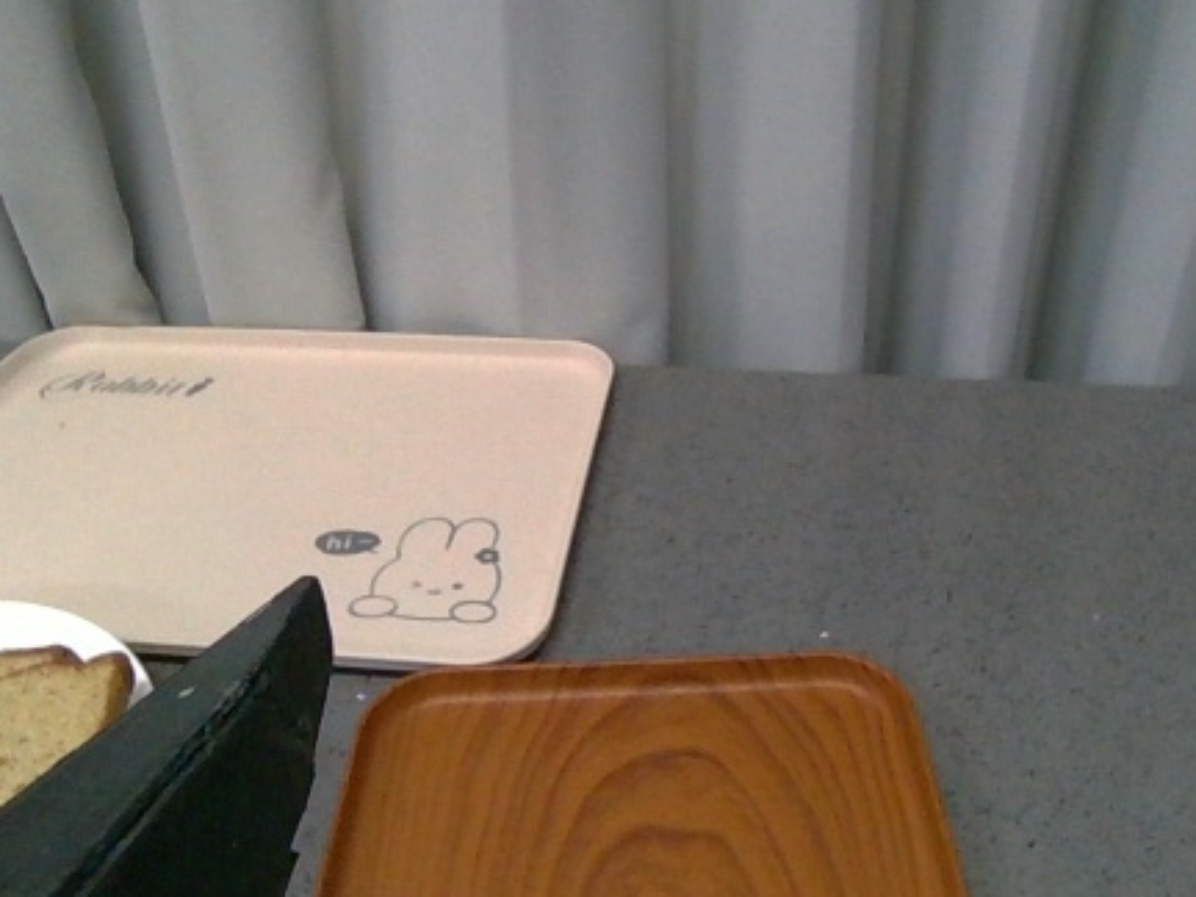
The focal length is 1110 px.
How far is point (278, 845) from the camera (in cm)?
9.0
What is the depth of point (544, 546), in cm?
53.4
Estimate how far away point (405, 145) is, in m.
0.619
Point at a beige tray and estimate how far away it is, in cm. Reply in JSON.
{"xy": [137, 480], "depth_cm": 58.8}
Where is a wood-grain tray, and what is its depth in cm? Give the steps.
Pixel: (710, 829)
Edges: (336, 830), (948, 830)
Apparent span = 948 − 336 = 612 px
True span ≈ 22.0 cm
Depth = focal length × true span ÷ apparent span = 1110 × 22.0 ÷ 612 = 39.9 cm
